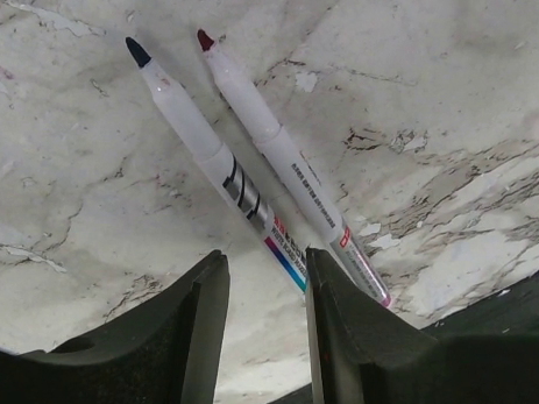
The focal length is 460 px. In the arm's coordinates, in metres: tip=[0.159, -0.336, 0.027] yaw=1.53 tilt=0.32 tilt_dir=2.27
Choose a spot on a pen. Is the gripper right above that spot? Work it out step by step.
Pen: pixel (272, 140)
Where the gripper would land: (262, 244)
Error right in the image ~ 0.003 m
Error up in the image ~ 0.042 m
Image right, in the arm's axes = (cos(yaw), sin(yaw)) = (cos(1.53), sin(1.53)) = (0.041, 0.999)
Image up, in the arm's axes = (-sin(yaw), cos(yaw)) = (-0.999, 0.041)
Move = error right * image right + error up * image up = 0.003 * (0.041, 0.999) + 0.042 * (-0.999, 0.041) = (-0.042, 0.005) m
Goal = tip + move = (0.159, -0.336) + (-0.042, 0.005) = (0.117, -0.331) m
Distance to move = sqrt((-0.042)**2 + 0.005**2) = 0.042 m
Lined up (within 0.02 m)? 0.042 >= 0.02, so no
